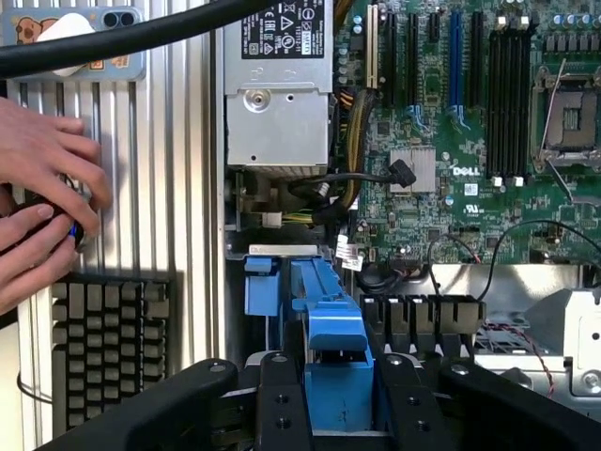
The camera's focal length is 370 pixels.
Q: Camera distance of the spot at (223, 179), in cm?
A: 23
Q: which is nearer, the spot at (47, 336) or the spot at (28, 253)
A: spot at (28, 253)
Q: Depth reading at the spot at (423, 116), in cm?
A: 37
Q: Please identify which of the spot at (80, 207) and the spot at (167, 392) is nearest the camera.
A: spot at (167, 392)
Q: Estimate the real-world distance between the spot at (80, 207) and the spot at (28, 253). Use cm.
A: 6
Q: What is the depth value of the spot at (467, 281), in cm?
A: 38
Q: distance the spot at (223, 179) and the spot at (167, 392)
Use cm.
A: 15
Q: What distance is there between the spot at (467, 281) and the spot at (423, 116), in cm?
A: 17
